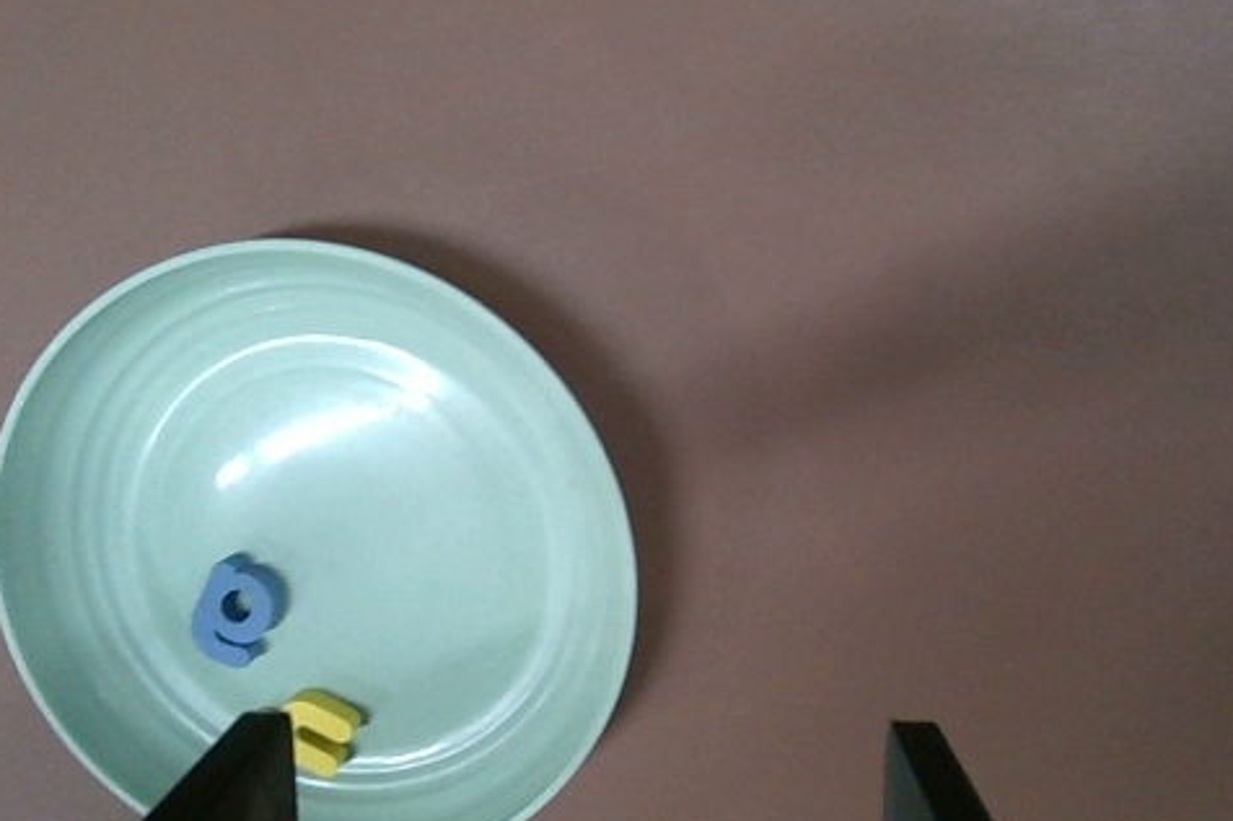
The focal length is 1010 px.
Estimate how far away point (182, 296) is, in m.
0.292
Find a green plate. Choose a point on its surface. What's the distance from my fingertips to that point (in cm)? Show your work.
Where the fingertips would meet: pixel (592, 771), depth ~ 16.4 cm
Green plate: pixel (304, 407), depth ~ 30.8 cm
Ahead = object depth - fingertip depth = 30.8 - 16.4 = 14.4 cm
Right of the fingertips ~ -9.8 cm
Down from the fingertips ~ -5.7 cm
Straight-line distance = sqrt(ahead**2 + right**2 + down**2) = sqrt(14.4**2 + (-9.8)**2 + (-5.7)**2) = 18.3 cm
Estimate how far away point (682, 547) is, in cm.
31.2
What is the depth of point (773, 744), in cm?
32.1
